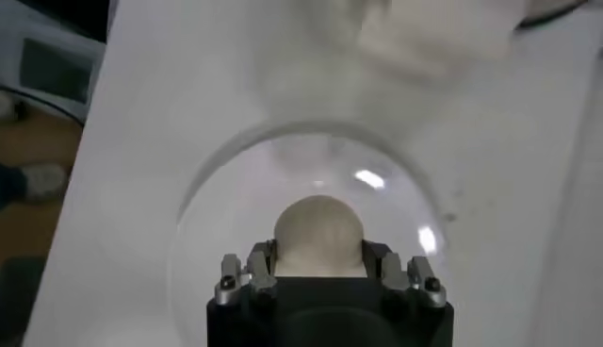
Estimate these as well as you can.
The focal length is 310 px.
**Question:** Let me know the depth of the spot at x=473, y=190. Roughly is fine.
**Answer:** It's about 38cm away.

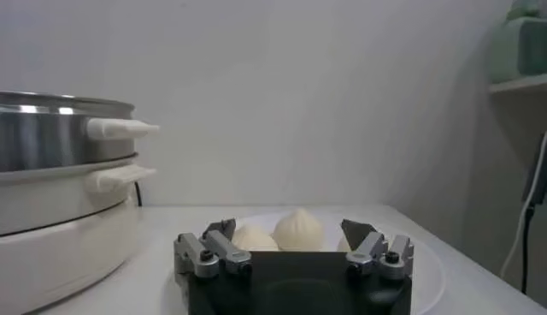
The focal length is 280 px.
**Question:** Let me know the depth of the spot at x=155, y=215. Roughly is fine.
**Answer:** It's about 61cm away.

